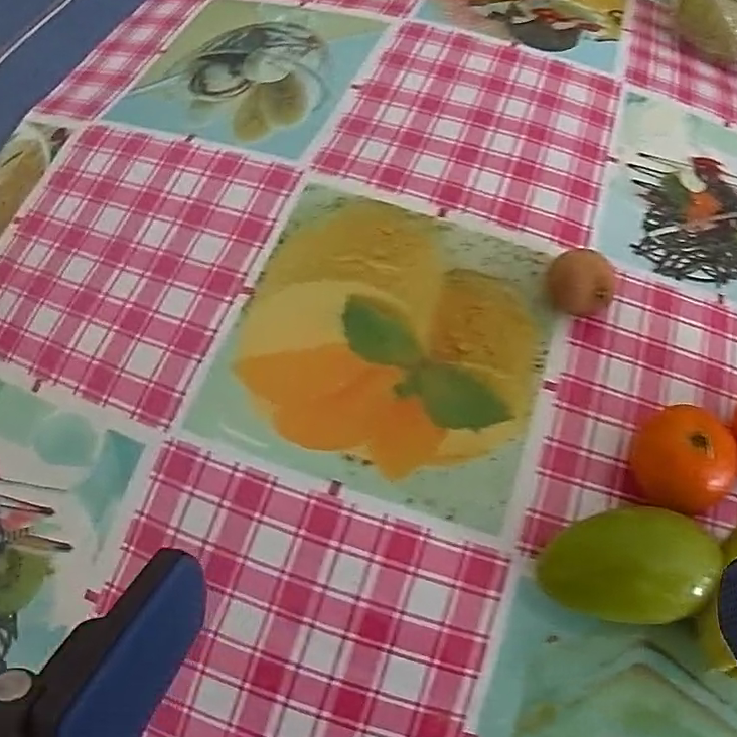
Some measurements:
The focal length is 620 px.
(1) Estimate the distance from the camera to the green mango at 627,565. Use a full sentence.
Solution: Judging by eye, the green mango at 627,565 is 6.5 inches from the camera.
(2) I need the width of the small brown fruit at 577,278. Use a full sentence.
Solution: To fit around the small brown fruit at 577,278, the fingers should spread 1.0 inches.
